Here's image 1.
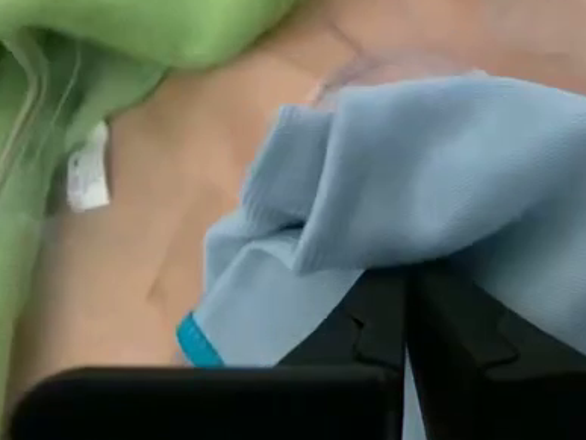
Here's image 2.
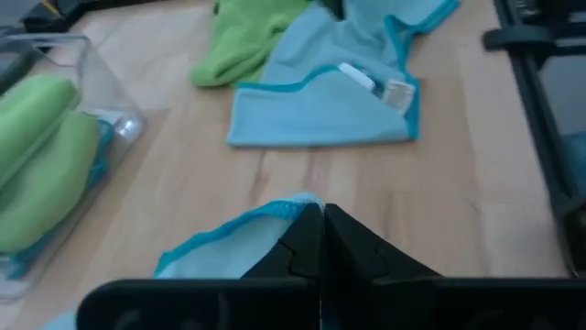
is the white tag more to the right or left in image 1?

left

